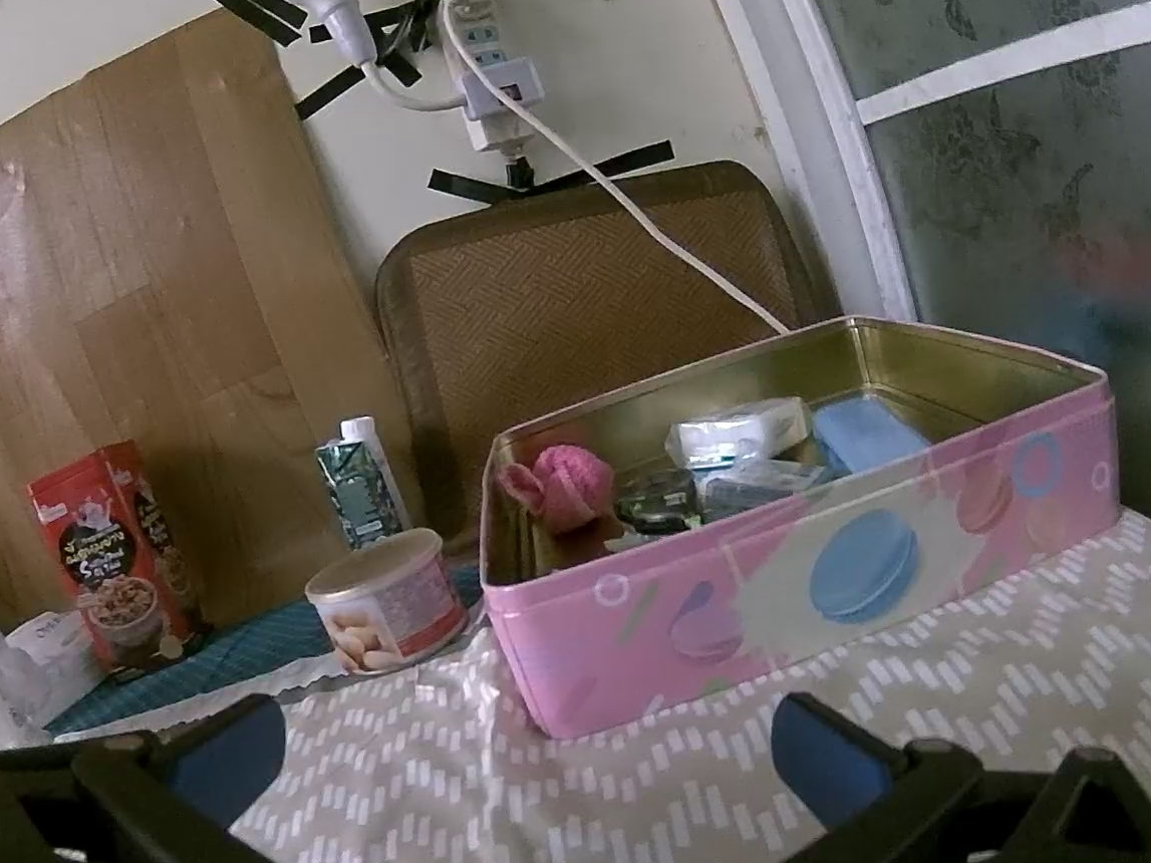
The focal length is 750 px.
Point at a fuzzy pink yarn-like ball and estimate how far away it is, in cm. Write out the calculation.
Pixel: (565, 482)
Endpoints: (542, 451), (579, 531)
Size in pixels = √((579 - 542)² + (531 - 451)²) = 88 px
Real size ≈ 6.1 cm
Distance = focal length · real size / size in pixels = 750 · 6.1 / 88 = 52.0 cm
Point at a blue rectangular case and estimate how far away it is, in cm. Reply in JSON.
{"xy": [862, 437], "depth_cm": 38.3}
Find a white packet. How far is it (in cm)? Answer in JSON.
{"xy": [740, 425], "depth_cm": 44.6}
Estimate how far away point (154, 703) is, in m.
0.490
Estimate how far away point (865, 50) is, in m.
0.486
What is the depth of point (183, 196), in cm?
57.2
